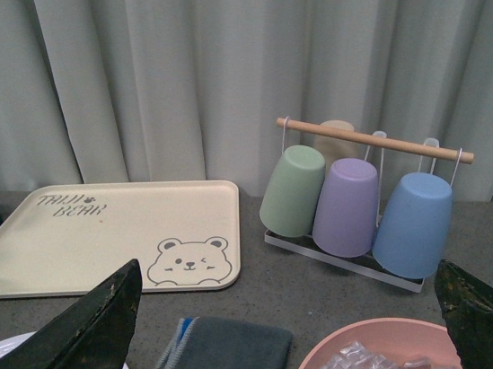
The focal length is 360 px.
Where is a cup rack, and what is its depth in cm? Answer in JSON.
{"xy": [364, 265], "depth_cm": 48.9}
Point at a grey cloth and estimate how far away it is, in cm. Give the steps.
Position in the image: (218, 358)
Edge pixels: (161, 358), (286, 358)
Apparent size = 286 - 161 = 125 px
Actual size ≈ 13.2 cm
Depth = focal length · actual size / apparent size = 360 · 13.2 / 125 = 38.0 cm
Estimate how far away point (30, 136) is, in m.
0.609
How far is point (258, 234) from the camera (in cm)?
57.2
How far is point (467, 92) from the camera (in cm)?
59.4
